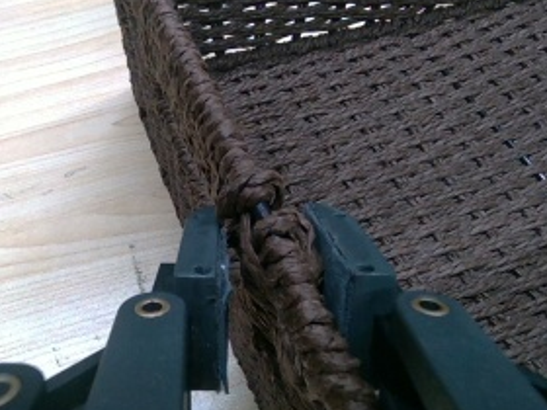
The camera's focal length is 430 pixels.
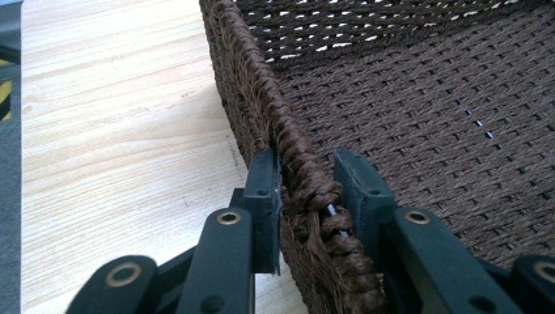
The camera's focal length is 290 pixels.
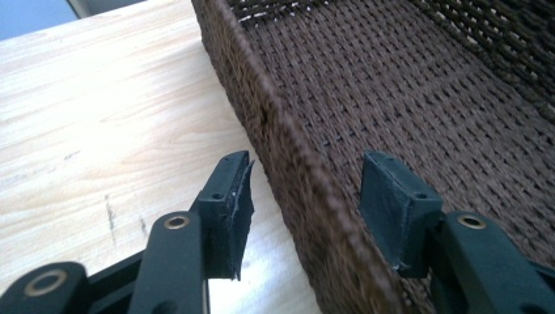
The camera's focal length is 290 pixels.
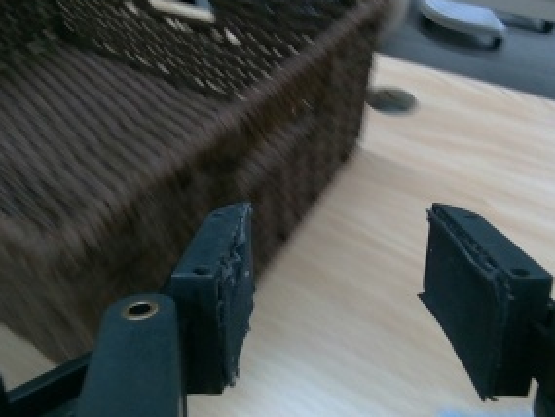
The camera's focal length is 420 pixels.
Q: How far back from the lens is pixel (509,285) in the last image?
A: About 6.7 centimeters
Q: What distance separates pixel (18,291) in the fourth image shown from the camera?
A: About 17.7 centimeters
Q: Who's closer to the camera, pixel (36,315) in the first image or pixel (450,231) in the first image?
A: Pixel (36,315) in the first image
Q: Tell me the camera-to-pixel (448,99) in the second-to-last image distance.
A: About 25.2 centimeters
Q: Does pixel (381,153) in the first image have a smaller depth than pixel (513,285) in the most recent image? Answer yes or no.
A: No
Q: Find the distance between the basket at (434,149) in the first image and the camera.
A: About 24.0 centimeters
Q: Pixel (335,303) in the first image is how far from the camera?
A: About 8.3 centimeters
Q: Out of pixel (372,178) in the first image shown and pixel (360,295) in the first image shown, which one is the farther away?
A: Pixel (372,178) in the first image shown
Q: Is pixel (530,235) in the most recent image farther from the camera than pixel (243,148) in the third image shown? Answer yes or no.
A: Yes
